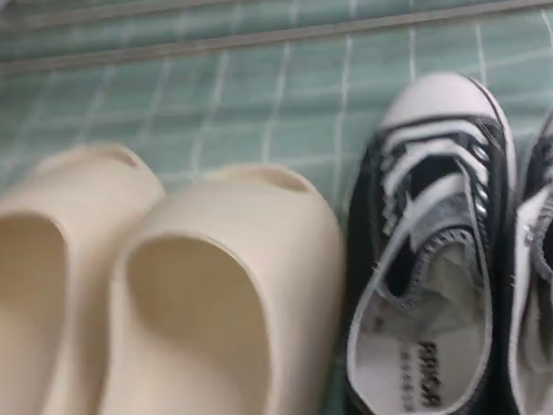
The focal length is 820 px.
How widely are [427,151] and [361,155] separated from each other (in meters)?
0.092

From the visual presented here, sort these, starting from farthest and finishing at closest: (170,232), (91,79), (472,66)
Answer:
(91,79) → (472,66) → (170,232)

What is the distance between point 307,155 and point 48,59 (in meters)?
0.250

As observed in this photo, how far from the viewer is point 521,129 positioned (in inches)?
19.06

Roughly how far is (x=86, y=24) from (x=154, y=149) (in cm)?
18.7

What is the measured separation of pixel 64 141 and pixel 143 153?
0.064 m

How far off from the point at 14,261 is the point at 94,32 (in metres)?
0.261

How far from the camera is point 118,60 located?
2.059 feet

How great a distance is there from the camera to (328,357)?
406 millimetres

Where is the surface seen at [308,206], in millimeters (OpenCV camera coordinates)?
(17, 0, 436)

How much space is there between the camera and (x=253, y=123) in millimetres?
543

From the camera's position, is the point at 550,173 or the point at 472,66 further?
the point at 472,66

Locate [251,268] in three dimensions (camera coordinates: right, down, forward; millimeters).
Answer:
(-11, 28, 374)

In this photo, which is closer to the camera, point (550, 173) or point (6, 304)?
point (550, 173)

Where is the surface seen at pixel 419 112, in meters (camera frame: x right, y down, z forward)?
(0.078, -0.052, 0.447)

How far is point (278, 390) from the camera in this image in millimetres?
365

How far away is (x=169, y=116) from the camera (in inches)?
22.41

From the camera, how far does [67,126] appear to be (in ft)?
1.924

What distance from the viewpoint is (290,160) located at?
51.2 cm

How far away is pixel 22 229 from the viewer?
46.1 cm

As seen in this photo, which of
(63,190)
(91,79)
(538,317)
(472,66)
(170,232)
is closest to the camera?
(538,317)

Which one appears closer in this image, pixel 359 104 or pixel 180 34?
pixel 359 104

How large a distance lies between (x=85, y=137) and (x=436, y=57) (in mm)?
242
